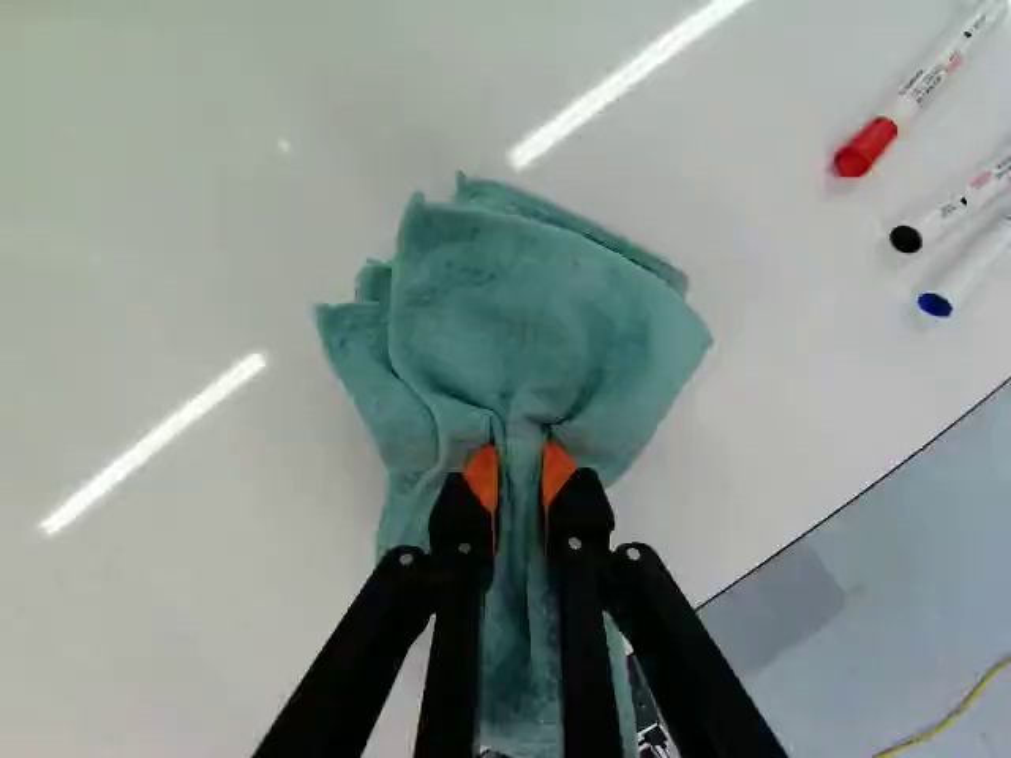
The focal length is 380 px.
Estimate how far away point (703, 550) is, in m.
0.218
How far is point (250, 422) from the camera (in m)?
0.216
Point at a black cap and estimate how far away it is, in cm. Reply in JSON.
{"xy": [907, 240], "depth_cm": 19.6}
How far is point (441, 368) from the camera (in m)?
0.172
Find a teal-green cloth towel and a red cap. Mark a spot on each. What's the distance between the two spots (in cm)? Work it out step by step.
Teal-green cloth towel: pixel (517, 324), depth ≈ 17.1 cm
Red cap: pixel (855, 158), depth ≈ 18.7 cm
Gap in the image plane ≈ 19.5 cm
Depth gap = 18.7 - 17.1 = 1.6 cm
Total distance = √(gap in the image plane² + depth gap²) = √(19.5² + 1.6²) = 19.6 cm
